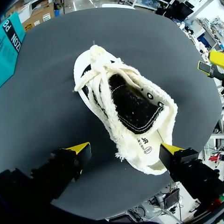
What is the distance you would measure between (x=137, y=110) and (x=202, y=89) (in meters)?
0.361

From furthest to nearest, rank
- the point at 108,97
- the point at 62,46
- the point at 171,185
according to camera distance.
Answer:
the point at 171,185, the point at 62,46, the point at 108,97

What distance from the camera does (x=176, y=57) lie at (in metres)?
0.250

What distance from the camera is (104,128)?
0.179 m

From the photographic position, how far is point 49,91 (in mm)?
173

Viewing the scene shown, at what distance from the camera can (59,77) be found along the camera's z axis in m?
0.181

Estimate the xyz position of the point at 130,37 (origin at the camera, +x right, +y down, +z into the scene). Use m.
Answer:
(0.047, -0.222, 0.229)

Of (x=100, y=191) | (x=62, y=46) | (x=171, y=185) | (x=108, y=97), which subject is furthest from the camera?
(x=171, y=185)

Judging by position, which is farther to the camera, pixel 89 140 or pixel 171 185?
pixel 171 185

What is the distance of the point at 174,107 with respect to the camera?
0.093m

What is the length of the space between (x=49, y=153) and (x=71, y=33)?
1.024ft

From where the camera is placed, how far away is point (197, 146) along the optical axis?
0.207m

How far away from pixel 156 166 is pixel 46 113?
0.226 m

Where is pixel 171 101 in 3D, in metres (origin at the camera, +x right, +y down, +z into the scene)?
(0.063, -0.011, 0.093)

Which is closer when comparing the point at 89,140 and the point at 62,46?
the point at 89,140

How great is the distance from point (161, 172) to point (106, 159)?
0.338 feet

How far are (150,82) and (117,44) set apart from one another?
18.4cm

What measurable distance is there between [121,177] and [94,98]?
160 mm

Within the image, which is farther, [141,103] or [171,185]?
[171,185]

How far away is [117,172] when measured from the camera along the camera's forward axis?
0.168 m

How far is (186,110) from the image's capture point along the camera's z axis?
21.7 cm

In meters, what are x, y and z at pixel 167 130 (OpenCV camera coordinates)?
(0.077, 0.027, 0.121)

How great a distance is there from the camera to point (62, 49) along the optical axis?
0.192 meters
